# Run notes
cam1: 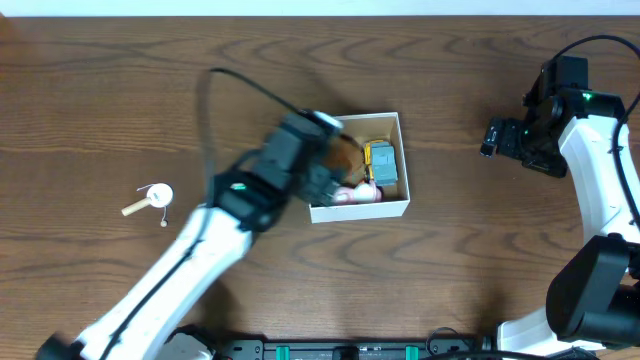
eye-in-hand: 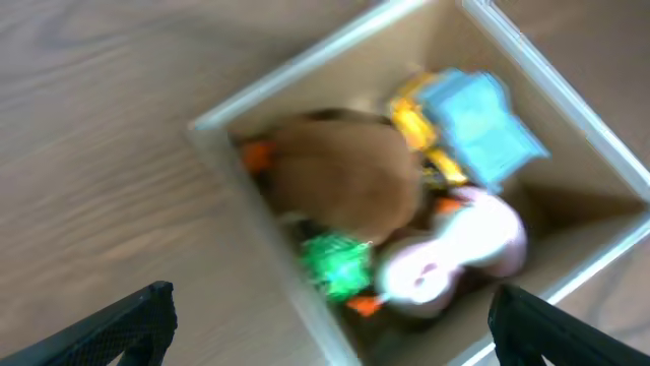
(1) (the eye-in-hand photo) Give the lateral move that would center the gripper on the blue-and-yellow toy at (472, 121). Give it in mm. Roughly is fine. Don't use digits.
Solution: right: ninety-four millimetres
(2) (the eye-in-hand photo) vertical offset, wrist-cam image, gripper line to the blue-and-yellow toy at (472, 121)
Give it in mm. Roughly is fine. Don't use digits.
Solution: up: fifteen millimetres
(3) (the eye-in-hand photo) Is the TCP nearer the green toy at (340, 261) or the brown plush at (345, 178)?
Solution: the brown plush
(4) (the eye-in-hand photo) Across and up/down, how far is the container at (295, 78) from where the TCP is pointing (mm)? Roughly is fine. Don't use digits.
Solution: left: twenty millimetres, up: forty-one millimetres
